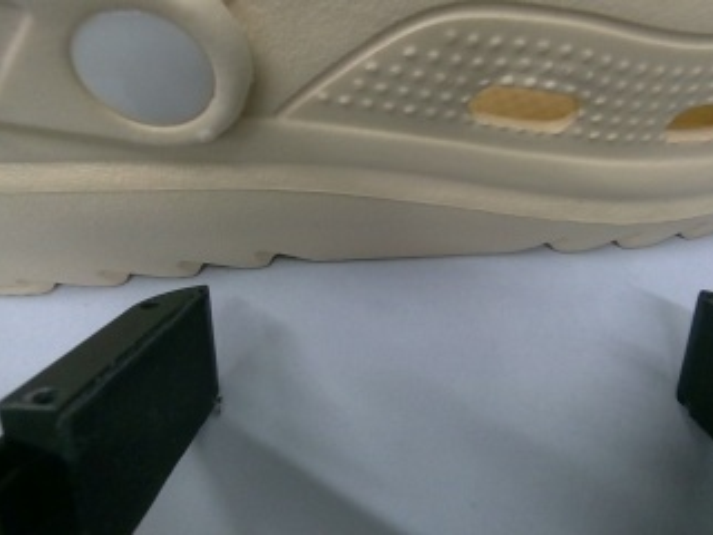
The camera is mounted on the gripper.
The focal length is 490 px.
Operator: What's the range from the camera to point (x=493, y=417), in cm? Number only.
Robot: 11.1
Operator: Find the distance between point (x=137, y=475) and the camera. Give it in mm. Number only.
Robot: 69
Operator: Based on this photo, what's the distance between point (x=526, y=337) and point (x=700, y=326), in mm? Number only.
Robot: 44
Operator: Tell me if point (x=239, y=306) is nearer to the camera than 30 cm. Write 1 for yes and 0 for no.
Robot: 1
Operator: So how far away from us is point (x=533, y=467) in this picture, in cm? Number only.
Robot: 10.5
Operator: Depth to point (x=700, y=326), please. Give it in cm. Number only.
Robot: 8.0
